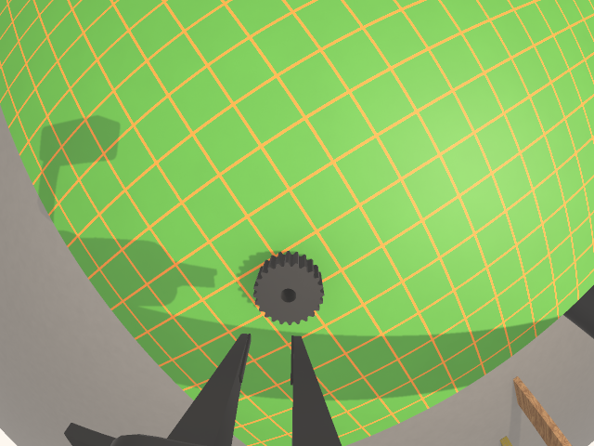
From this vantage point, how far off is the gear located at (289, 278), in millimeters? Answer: 190 millimeters
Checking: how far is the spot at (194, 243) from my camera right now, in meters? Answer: 0.209 meters
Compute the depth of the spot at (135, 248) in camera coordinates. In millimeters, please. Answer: 211 millimeters
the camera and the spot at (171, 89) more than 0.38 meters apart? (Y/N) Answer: N
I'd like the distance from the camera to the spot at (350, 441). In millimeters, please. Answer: 262 millimeters
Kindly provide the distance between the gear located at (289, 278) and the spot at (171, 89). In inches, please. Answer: 5.9 inches
